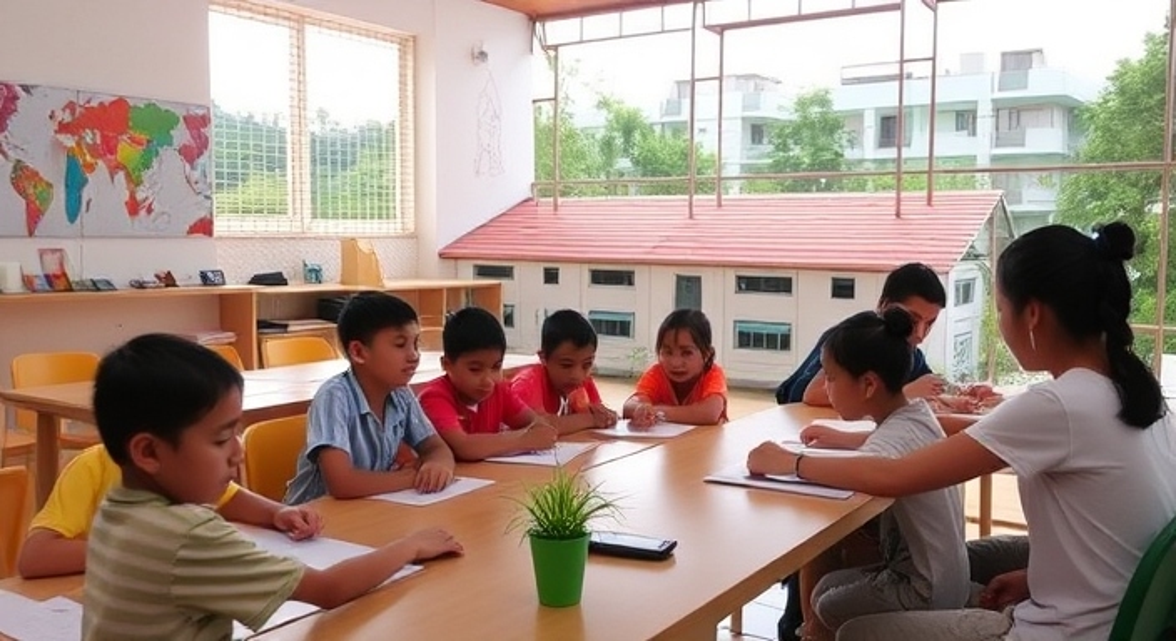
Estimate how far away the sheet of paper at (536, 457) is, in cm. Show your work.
Edges: (486, 460), (597, 444)
Physical size ≈ 27.3 cm
Size in pixels = √((597 − 486)² + (460 − 444)²) = 112 px
Focal length ≈ 990 px
Depth = focal length × physical size ÷ size in pixels = 990 × 27.3 ÷ 112 = 241.3 cm
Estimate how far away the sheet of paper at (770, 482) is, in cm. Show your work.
Edges: (705, 476), (854, 495)
Physical size ≈ 31.4 cm
Size in pixels = √((854 − 705)² + (495 − 476)²) = 150 px
Depth = focal length × physical size ÷ size in pixels = 990 × 31.4 ÷ 150 = 207.2 cm
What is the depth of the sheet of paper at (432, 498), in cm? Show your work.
Edges: (371, 499), (494, 482)
Physical size ≈ 25.3 cm
Size in pixels = √((494 − 371)² + (499 − 482)²) = 124 px
Depth = focal length × physical size ÷ size in pixels = 990 × 25.3 ÷ 124 = 202.0 cm
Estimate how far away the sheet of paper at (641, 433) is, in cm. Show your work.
Edges: (594, 430), (689, 431)
Physical size ≈ 26.9 cm
Size in pixels = √((689 − 594)² + (431 − 430)²) = 95 px
Depth = focal length × physical size ÷ size in pixels = 990 × 26.9 ÷ 95 = 280.3 cm
